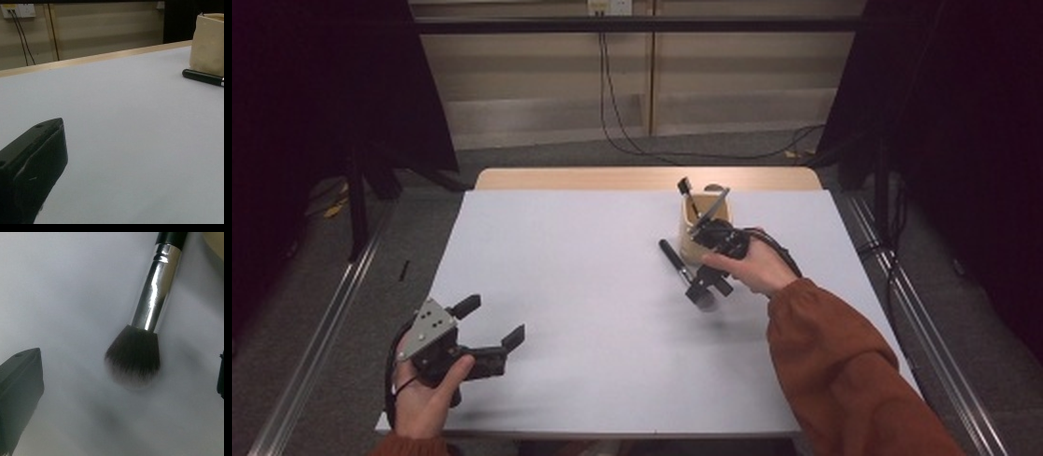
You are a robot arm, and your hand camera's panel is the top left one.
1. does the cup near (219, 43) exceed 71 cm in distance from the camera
Nope.
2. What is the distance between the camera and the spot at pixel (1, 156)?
I'd estimate 6.8 cm.
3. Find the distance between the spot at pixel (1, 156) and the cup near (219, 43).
Looks like 38.2 cm.
